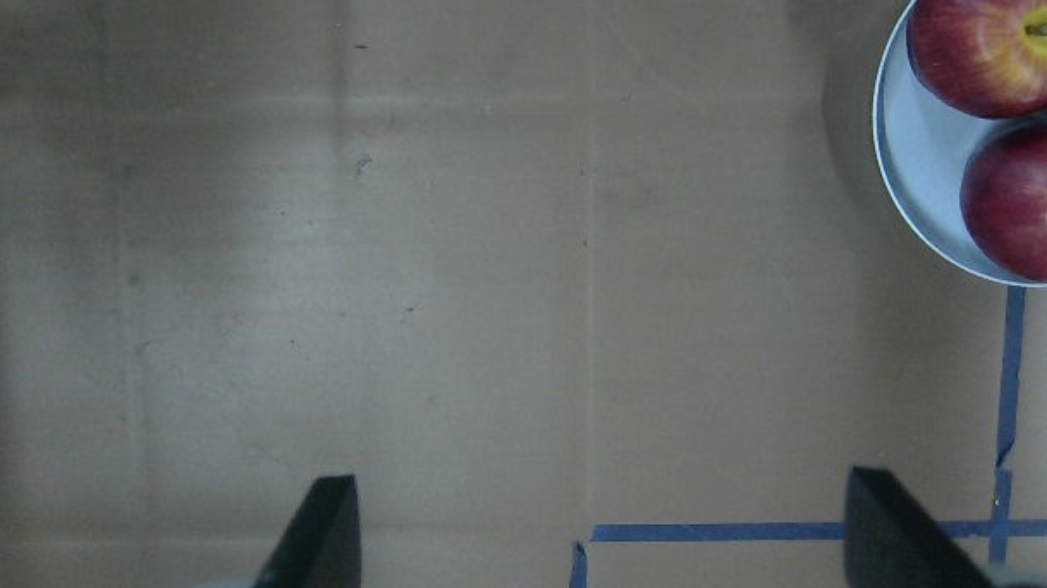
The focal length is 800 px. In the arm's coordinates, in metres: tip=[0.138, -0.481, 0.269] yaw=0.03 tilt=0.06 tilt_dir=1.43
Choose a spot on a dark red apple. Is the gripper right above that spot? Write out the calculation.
Dark red apple: pixel (994, 31)
Where the gripper would land: (560, 289)
Error right in the picture ≈ 0.192 m
Error up in the picture ≈ 0.121 m
Picture right, in the arm's axes = (cos(yaw), sin(yaw)) = (cos(0.03), sin(0.03)) = (1.000, 0.030)
Picture up, in the arm's axes = (-sin(yaw), cos(yaw)) = (-0.030, 1.000)
Move = error right * picture right + error up * picture up = 0.192 * (1.000, 0.030) + 0.121 * (-0.030, 1.000) = (0.188, 0.127) m
New position = tip + move = (0.138, -0.481) + (0.188, 0.127) = (0.326, -0.354) m
Distance to move = sqrt(0.188^2 + 0.127^2) = 0.227 m
Lined up (within 0.02 m)? 0.227 >= 0.02, so no
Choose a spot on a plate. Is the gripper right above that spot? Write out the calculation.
Plate: pixel (925, 141)
Where the gripper would land: (560, 289)
Error right in the picture ≈ 0.191 m
Error up in the picture ≈ 0.075 m
Picture right, in the arm's axes = (cos(yaw), sin(yaw)) = (cos(0.03), sin(0.03)) = (1.000, 0.030)
Picture up, in the arm's axes = (-sin(yaw), cos(yaw)) = (-0.030, 1.000)
Move = error right * picture right + error up * picture up = 0.191 * (1.000, 0.030) + 0.075 * (-0.030, 1.000) = (0.189, 0.081) m
New position = tip + move = (0.138, -0.481) + (0.189, 0.081) = (0.327, -0.400) m
Distance to move = sqrt(0.189^2 + 0.081^2) = 0.206 m
Lined up (within 0.02 m)? 0.206 >= 0.02, so no
